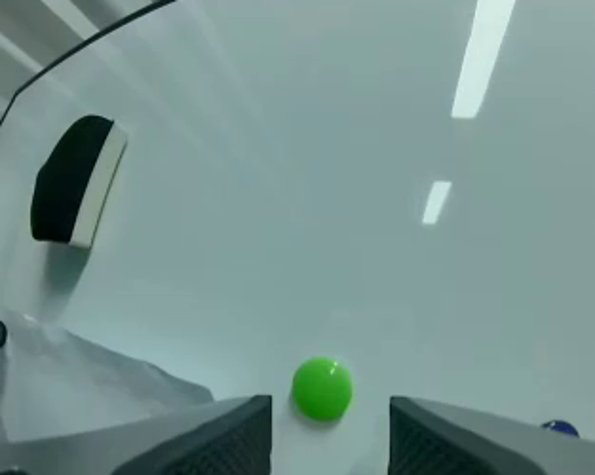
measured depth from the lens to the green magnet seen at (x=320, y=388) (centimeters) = 12.6
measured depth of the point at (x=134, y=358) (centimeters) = 17.2
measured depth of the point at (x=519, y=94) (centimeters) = 14.3
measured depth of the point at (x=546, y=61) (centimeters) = 14.3
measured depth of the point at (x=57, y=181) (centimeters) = 19.6
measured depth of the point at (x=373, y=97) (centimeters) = 17.3
